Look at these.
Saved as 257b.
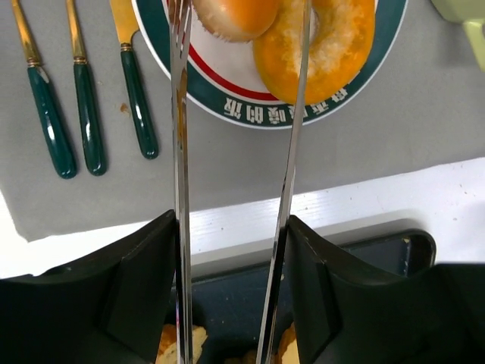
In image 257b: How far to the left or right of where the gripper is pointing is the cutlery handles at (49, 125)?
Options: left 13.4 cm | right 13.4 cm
left 13.4 cm
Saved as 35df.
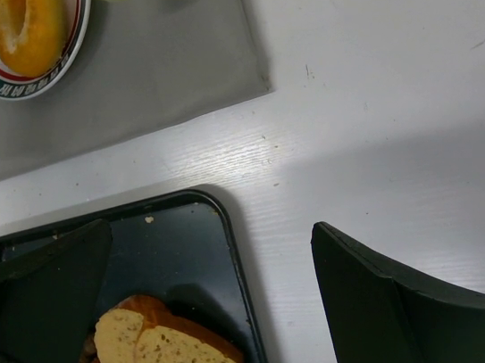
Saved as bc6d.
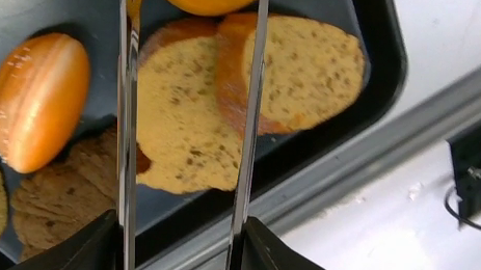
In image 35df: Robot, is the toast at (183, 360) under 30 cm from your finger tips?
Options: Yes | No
Yes
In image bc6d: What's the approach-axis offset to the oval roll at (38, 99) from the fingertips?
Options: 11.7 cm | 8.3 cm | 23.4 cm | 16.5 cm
8.3 cm
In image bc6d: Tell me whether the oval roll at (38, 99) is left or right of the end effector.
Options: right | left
left
